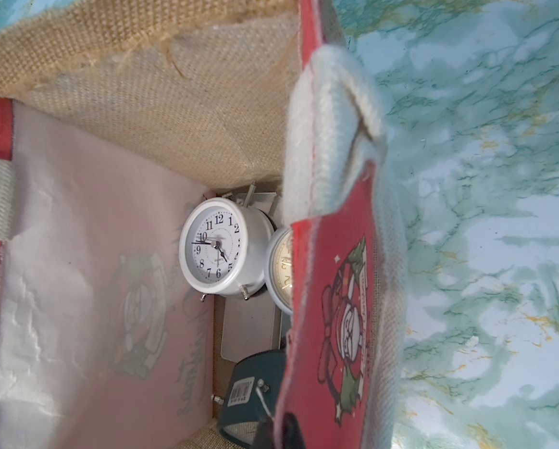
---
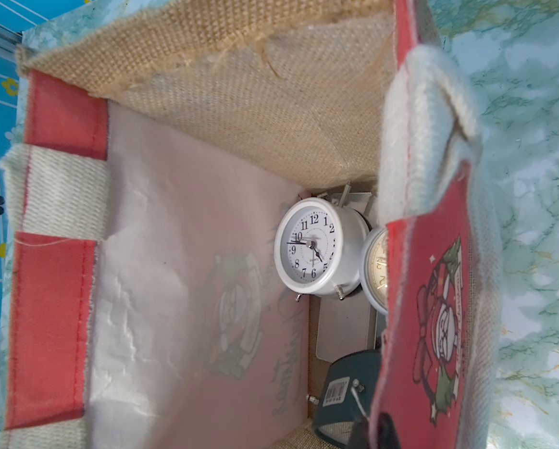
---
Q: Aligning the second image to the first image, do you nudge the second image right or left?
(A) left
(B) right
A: (A)
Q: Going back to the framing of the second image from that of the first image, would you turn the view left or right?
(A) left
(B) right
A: (A)
